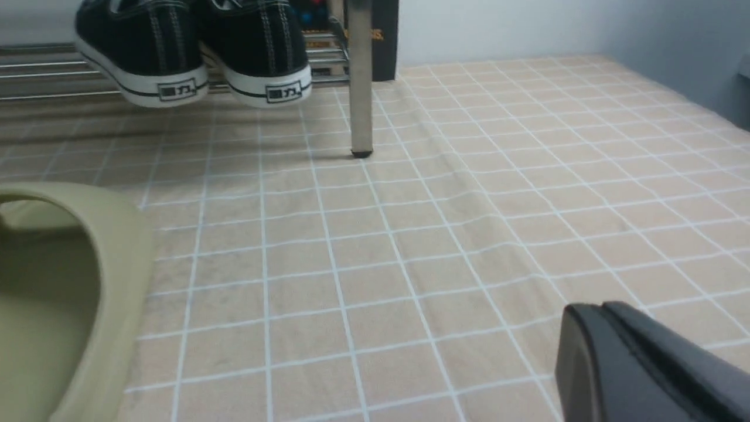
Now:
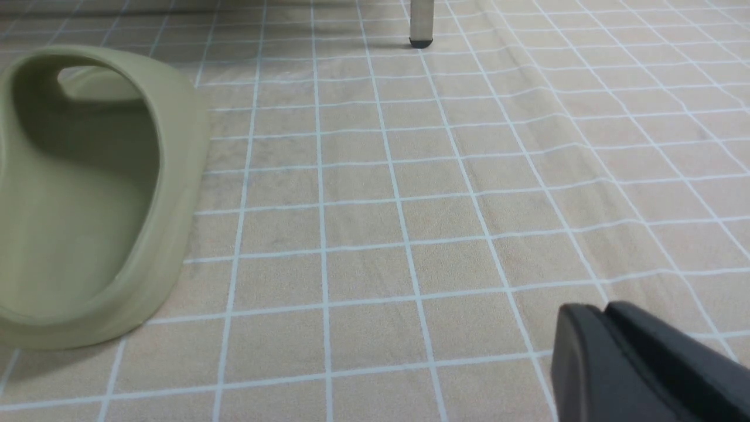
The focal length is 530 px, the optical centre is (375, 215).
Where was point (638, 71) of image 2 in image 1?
[560, 169]
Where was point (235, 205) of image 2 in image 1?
[178, 327]
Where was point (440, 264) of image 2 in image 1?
[385, 373]
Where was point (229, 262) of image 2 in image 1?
[171, 389]
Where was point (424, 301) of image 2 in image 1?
[371, 413]
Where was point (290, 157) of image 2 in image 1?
[235, 272]
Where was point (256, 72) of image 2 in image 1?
[203, 190]
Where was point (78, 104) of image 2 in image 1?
[19, 233]
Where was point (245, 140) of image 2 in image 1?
[189, 259]
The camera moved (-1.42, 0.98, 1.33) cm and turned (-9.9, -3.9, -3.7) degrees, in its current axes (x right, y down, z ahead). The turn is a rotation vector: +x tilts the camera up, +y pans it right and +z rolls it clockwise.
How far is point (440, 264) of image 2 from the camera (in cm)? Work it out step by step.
In image 1: (385, 373)
Lens distortion: small
Without the rotation = (385, 373) rotated by (9.9, 3.9, 3.7) degrees = (413, 279)
Parallax in x = 413 − 440 = -27 px
Pixels from centre = 413 − 375 = 38 px
Depth = (focal length × move right − pixels from centre × move ahead) ÷ parallax = (530 × (-1.42) − 38 × 1.33) ÷ (-27) = (-752.6 − 50.54) ÷ (-27) = -803.14 ÷ (-27) = 29.7 cm
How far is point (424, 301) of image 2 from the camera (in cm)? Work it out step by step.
In image 1: (371, 413)
Lens distortion: small
Without the rotation = (371, 413) rotated by (9.9, 3.9, 3.7) degrees = (397, 315)
Parallax in x = 397 − 424 = -27 px
Pixels from centre = 397 − 375 = 22 px
Depth = (focal length × move right − pixels from centre × move ahead) ÷ parallax = (530 × (-1.42) − 22 × 1.33) ÷ (-27) = (-752.6 − 29.26) ÷ (-27) = -781.86 ÷ (-27) = 29.0 cm
